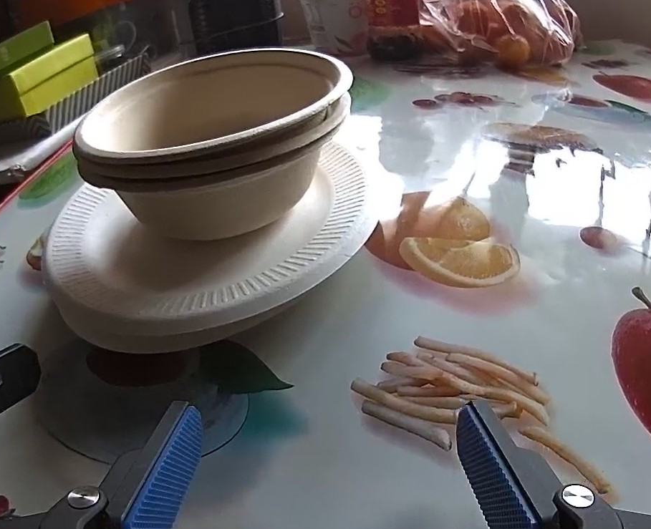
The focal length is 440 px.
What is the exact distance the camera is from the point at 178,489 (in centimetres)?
9.3

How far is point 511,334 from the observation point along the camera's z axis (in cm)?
15.7

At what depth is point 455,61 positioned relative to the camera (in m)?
0.45

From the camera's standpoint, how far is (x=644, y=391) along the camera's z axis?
12.7 cm

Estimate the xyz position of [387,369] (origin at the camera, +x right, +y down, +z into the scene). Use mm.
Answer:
(22, 37, 154)

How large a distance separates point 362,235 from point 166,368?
9.7 cm

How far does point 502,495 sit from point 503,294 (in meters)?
0.11

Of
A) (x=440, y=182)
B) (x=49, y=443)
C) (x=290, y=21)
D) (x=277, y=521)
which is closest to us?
(x=277, y=521)

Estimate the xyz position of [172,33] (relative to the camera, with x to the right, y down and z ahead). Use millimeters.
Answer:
(-296, -455, 739)

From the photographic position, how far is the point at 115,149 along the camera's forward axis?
0.19 metres

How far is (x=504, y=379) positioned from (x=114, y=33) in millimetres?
768

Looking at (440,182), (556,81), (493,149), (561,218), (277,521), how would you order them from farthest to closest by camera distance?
1. (556,81)
2. (493,149)
3. (440,182)
4. (561,218)
5. (277,521)

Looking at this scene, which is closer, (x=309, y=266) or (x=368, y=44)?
(x=309, y=266)

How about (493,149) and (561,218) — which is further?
(493,149)

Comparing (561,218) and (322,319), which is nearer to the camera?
(322,319)

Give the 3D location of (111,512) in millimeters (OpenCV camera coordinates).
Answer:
(-41, 46, 66)

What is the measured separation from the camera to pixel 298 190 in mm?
189

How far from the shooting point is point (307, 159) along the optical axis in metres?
0.17

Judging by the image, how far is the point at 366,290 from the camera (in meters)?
0.18

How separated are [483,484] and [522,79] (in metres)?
0.42

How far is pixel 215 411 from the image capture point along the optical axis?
14.9cm

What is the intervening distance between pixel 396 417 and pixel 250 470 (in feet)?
0.17

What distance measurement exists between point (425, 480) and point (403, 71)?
1.325ft
